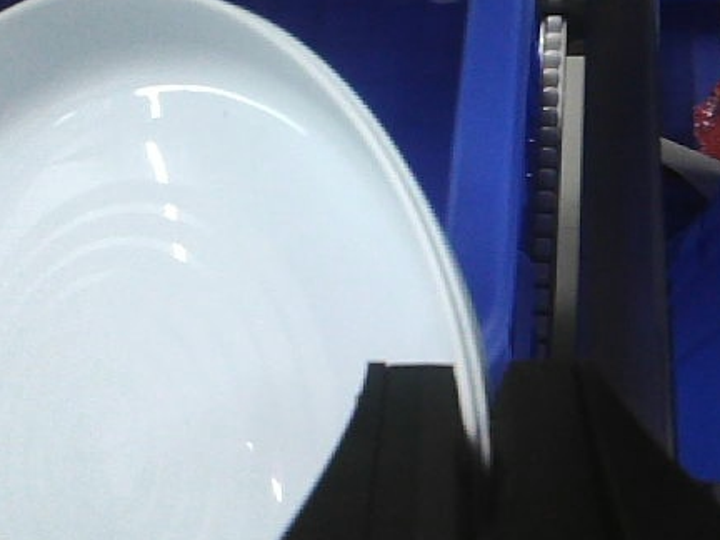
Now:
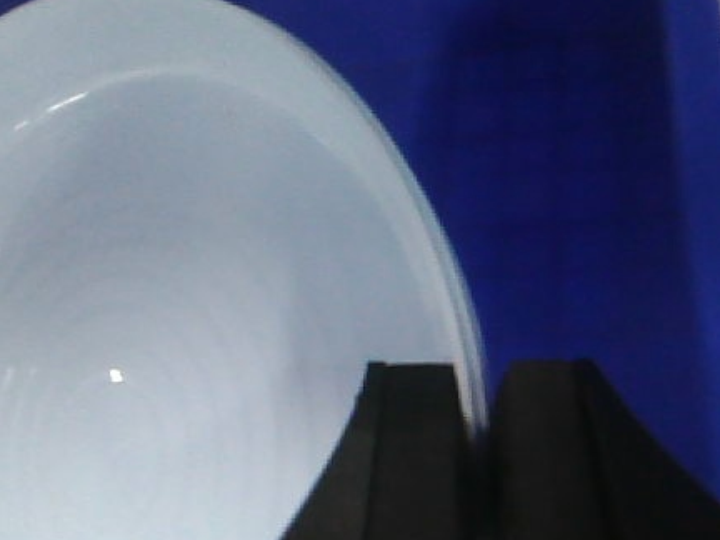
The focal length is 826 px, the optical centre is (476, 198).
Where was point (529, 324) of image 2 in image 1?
[396, 37]
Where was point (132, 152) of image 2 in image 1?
out of view
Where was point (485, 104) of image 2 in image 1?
out of view
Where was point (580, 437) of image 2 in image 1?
on the gripper
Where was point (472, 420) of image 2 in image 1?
on the gripper
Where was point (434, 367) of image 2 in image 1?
on the gripper
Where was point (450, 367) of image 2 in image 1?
on the gripper
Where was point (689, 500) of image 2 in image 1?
on the gripper
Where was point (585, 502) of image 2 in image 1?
on the gripper
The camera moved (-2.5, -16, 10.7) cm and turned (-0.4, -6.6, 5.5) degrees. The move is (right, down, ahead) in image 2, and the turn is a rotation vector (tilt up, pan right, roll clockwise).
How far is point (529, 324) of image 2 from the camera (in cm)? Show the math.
In image 1: (396, 37)
Lens distortion: small
Corrected for the turn = (396, 37) rotated by (0.4, 6.6, -5.5) degrees = (476, 36)
Disparity in y = 36 - 324 = -288 px
Pixels from centre = 36 - 198 = -162 px
Depth = (focal length · move down - pixels from centre · move ahead) / disparity = (826 · (-16) - (-162) · 10.7) / (-288) = (-13216 - (-1733.4)) / (-288) = -11482.6 / (-288) = 39.9 cm
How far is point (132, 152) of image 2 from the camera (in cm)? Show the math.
In image 1: out of view, so can't triangulate
Estimated depth ≈ 17.5 cm
